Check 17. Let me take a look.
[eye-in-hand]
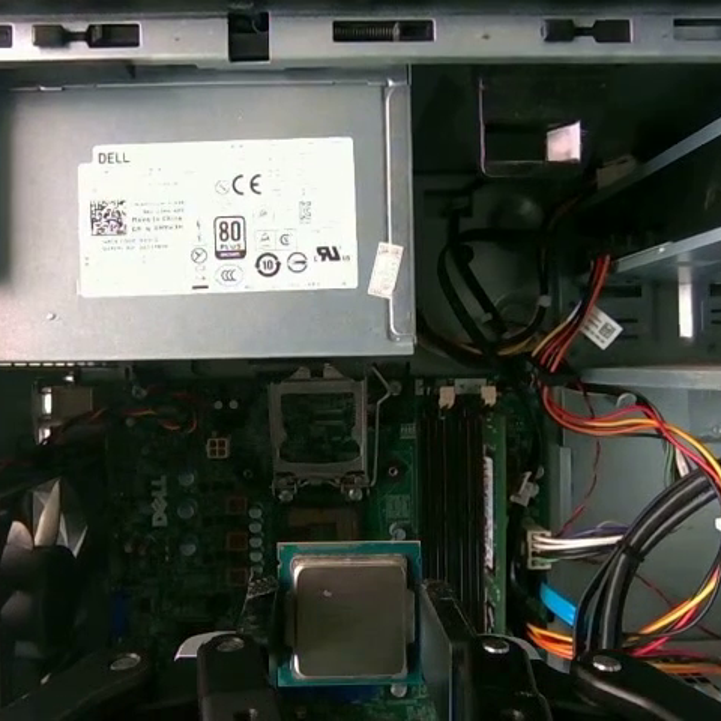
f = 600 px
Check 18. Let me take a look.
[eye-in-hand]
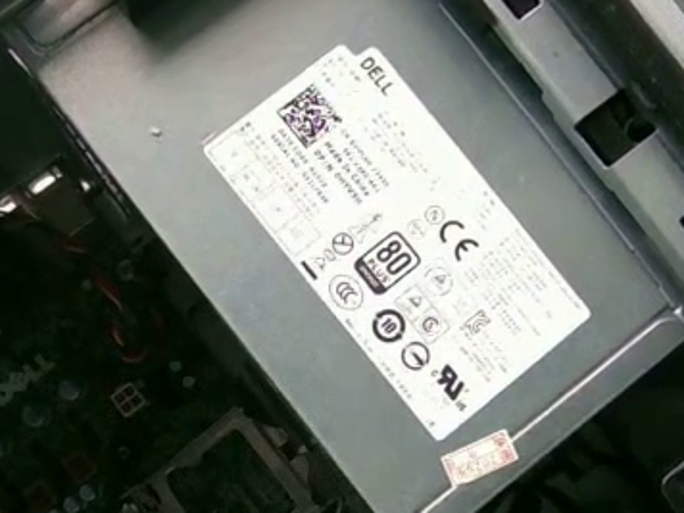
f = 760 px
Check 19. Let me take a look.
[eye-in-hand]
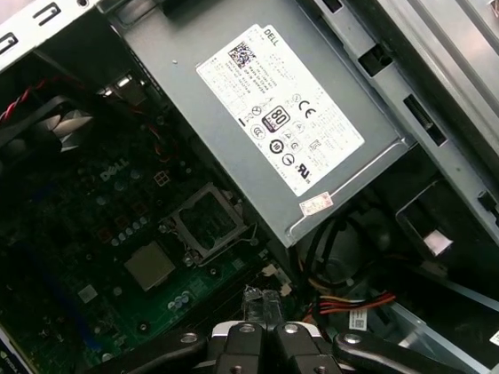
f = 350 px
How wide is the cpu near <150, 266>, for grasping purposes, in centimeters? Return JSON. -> {"value_cm": 3.3}
